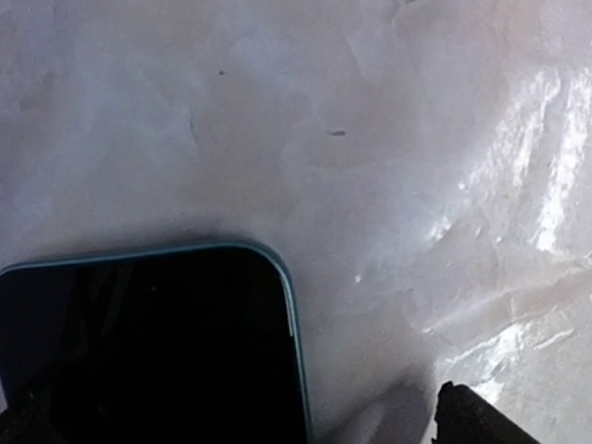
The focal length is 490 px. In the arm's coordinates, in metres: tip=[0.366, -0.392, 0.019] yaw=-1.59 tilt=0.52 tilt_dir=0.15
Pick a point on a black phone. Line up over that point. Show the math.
Black phone: pixel (179, 403)
Where the gripper would land: (245, 414)
Gap right in the picture ≈ -0.014 m
Gap up in the picture ≈ 0.002 m
Picture right, in the arm's axes = (cos(yaw), sin(yaw)) = (cos(-1.59), sin(-1.59)) = (-0.019, -1.000)
Picture up, in the arm's axes = (-sin(yaw), cos(yaw)) = (1.000, -0.019)
Move = gap right × picture right + gap up × picture up = -0.014 × (-0.019, -1.000) + 0.002 × (1.000, -0.019) = (0.002, 0.014) m
New position = tip + move = (0.366, -0.392) + (0.002, 0.014) = (0.368, -0.378) m
Distance to move = √(0.002² + 0.014²) = 0.014 m
Lined up to begin with (within 0.02 m)? 0.014 < 0.02, so yes
